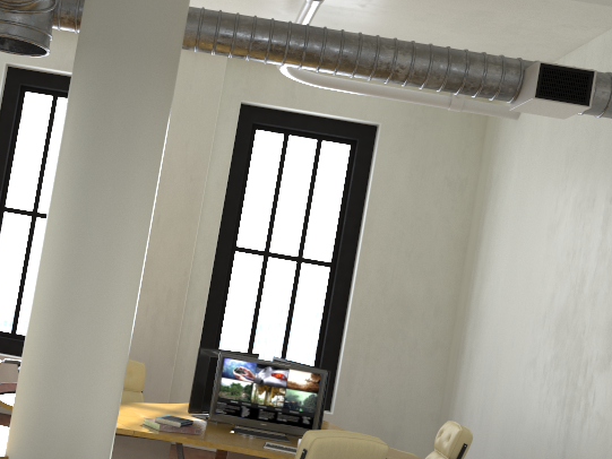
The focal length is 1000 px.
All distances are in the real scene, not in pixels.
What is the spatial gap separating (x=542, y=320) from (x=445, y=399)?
260 centimetres

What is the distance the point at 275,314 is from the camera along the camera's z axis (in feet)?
63.7

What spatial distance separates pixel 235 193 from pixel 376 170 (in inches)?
62.6

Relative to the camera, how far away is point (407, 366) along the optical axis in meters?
11.6

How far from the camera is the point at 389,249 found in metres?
11.6

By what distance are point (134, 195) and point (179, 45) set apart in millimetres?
793

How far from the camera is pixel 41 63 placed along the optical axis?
11.2 meters

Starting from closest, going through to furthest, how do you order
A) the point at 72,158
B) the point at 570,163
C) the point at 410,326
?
the point at 72,158, the point at 570,163, the point at 410,326

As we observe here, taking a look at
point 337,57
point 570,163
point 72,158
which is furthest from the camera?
point 570,163

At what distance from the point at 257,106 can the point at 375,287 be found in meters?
2.46

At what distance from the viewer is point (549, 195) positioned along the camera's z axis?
9.60 metres

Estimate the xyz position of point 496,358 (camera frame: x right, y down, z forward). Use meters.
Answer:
(1.78, 1.25, 10.15)

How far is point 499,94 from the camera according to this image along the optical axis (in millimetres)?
7679

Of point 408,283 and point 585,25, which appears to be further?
point 408,283

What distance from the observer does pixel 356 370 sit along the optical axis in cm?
1149

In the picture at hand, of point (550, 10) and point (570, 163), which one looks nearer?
point (550, 10)

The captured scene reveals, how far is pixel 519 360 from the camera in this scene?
954 cm

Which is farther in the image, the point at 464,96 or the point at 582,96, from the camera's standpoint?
the point at 464,96

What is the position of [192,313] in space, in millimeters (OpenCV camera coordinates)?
(-1271, 950, 11264)

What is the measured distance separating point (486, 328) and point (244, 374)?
3918mm

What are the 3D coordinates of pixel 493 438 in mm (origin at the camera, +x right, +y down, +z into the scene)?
(1709, 1952, 9811)

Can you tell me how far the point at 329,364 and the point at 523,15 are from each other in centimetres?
457

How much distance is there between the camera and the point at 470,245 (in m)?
11.6
